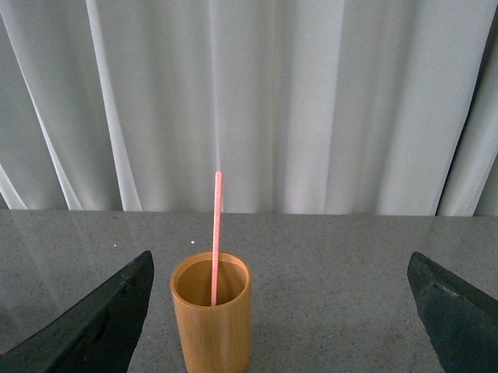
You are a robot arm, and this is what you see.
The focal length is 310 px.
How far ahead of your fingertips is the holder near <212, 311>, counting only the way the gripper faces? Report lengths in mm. 112
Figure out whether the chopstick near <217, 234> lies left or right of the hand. left
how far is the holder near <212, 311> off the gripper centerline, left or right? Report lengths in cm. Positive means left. 4.2
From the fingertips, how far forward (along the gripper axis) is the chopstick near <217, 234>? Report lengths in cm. 19.2
